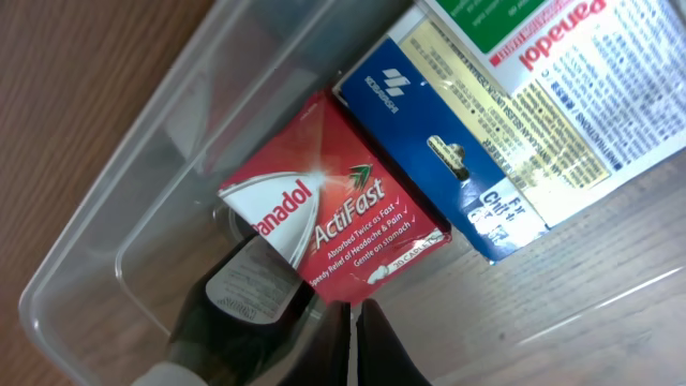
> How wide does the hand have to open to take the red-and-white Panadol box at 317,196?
7.7 centimetres
